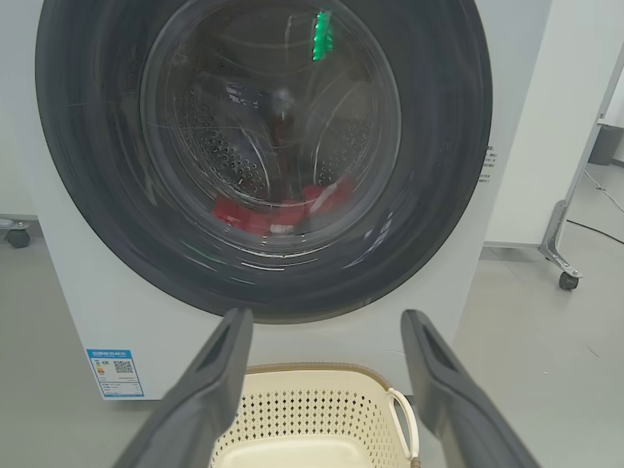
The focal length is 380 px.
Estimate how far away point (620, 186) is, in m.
2.16
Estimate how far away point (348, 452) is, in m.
0.57
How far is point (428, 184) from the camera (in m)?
0.43
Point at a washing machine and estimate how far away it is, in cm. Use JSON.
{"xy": [262, 130], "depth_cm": 47.5}
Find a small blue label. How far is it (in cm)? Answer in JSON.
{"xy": [113, 365], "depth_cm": 56.4}
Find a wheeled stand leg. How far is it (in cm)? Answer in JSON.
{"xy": [548, 248], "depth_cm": 116.1}
